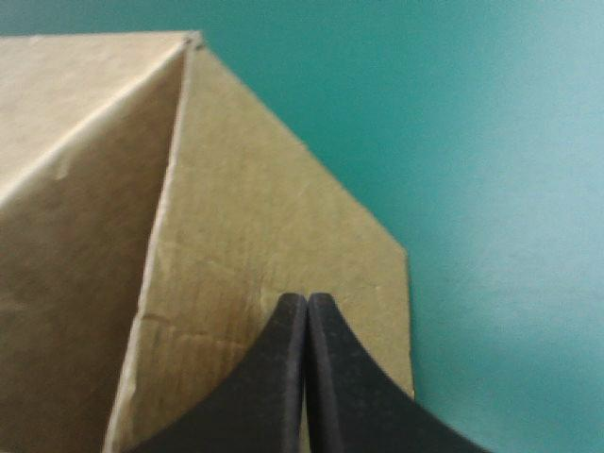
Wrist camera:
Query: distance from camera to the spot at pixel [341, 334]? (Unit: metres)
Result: Approximately 0.096m.
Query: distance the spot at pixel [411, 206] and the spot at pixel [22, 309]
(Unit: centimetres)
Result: Approximately 21.9cm.
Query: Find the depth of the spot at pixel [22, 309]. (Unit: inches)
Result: Approximately 3.3in.
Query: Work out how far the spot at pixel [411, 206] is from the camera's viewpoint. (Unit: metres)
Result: Approximately 0.271m.
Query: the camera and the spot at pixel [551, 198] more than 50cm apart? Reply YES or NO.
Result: NO.
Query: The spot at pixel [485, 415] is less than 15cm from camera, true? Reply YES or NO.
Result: NO.
